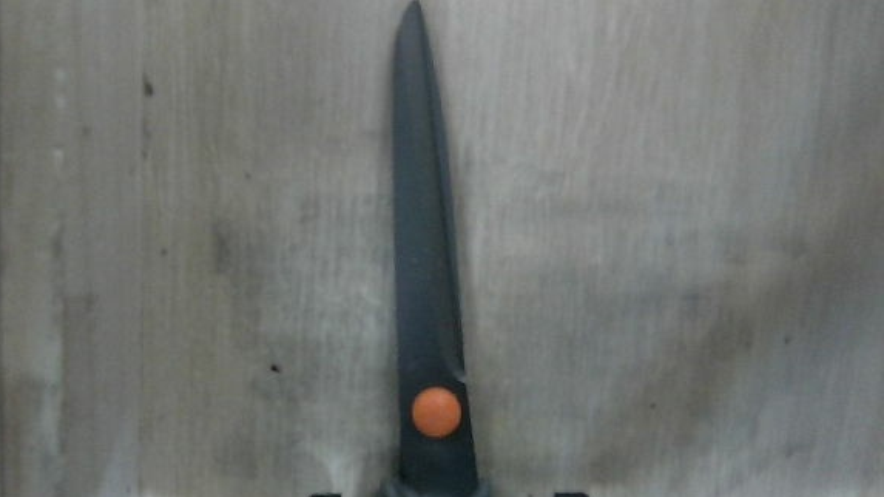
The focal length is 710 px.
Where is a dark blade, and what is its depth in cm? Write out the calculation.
Pixel: (437, 465)
Endpoints: (395, 261), (454, 259)
Span in the image = √((454 − 395)² + (261 − 259)²) = 59 px
Real span ≈ 1.1 cm
Depth = focal length × real span ÷ span in the image = 710 × 1.1 ÷ 59 = 13.2 cm
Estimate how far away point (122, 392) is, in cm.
13.6
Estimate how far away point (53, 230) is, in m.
0.110
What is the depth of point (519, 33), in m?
0.137
